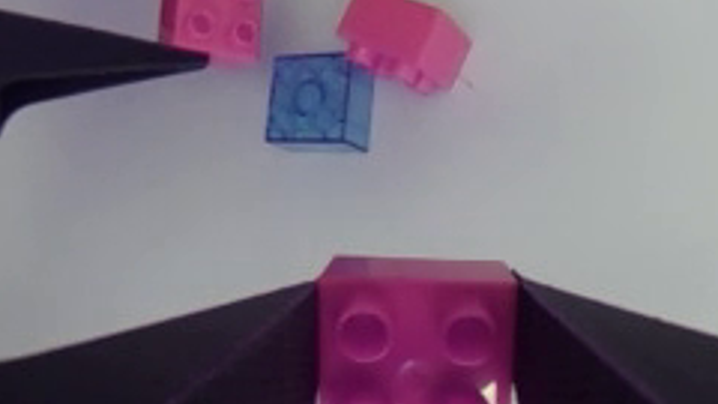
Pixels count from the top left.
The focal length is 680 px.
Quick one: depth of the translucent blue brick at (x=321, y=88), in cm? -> About 22.7cm
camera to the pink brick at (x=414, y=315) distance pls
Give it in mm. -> About 102mm
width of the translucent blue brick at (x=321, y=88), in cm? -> About 3.6cm
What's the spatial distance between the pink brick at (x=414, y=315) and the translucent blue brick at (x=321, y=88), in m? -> About 0.136m
